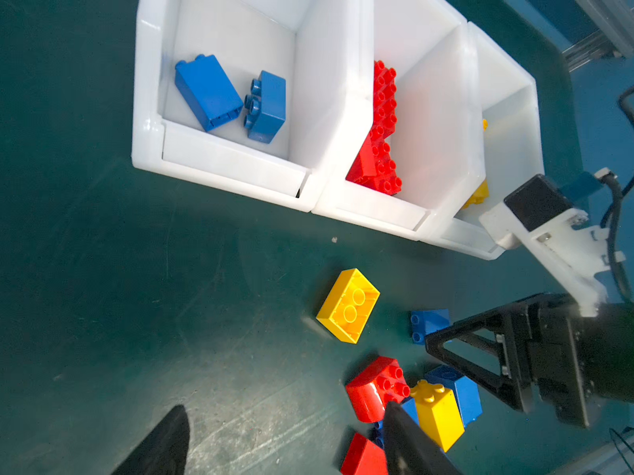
> With a dark bar growing down from the image's top, would the blue brick at (203, 84) stay uncovered longer than the yellow lego at (351, 299)?
no
> Which sideways nudge to the blue brick at (203, 84) is the risky one with the yellow lego at (351, 299) nearby, right or left from the camera's view?
right
> If I crop a thin strip at a time from the right side, which of the blue brick at (203, 84) or the yellow lego at (351, 299) stays in the picture longer?
the blue brick
